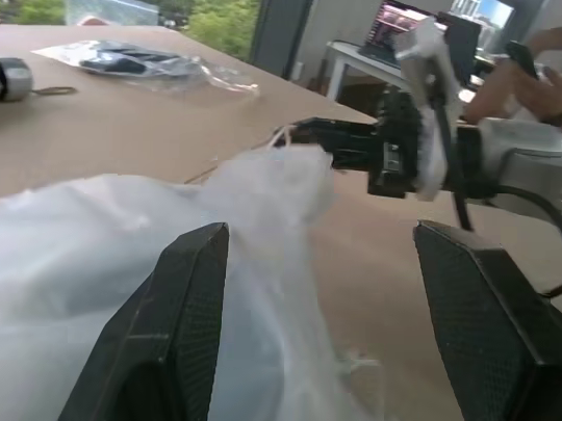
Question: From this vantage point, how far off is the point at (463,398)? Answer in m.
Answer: About 0.076 m.

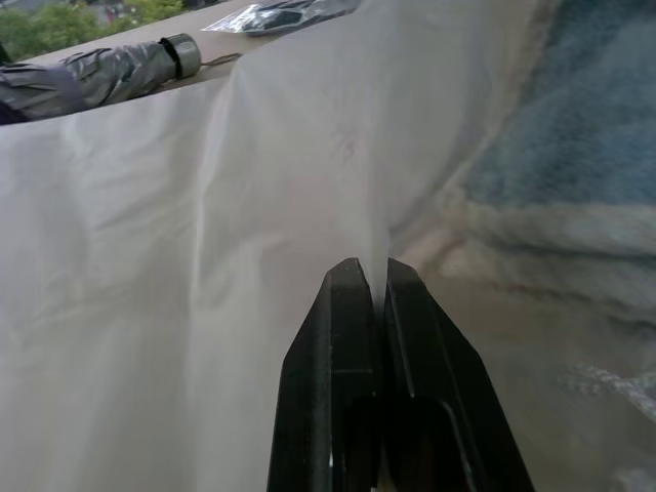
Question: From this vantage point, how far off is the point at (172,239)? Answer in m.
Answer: About 0.158 m.

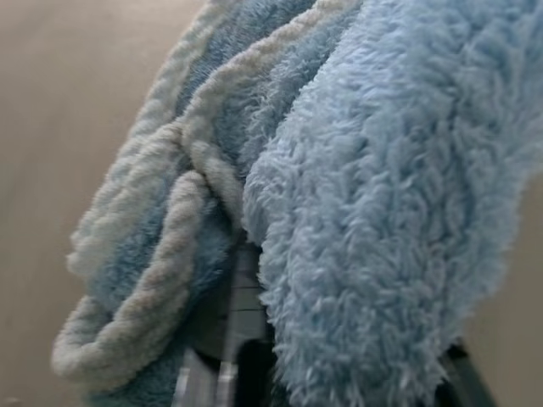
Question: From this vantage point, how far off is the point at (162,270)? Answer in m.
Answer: About 0.071 m.

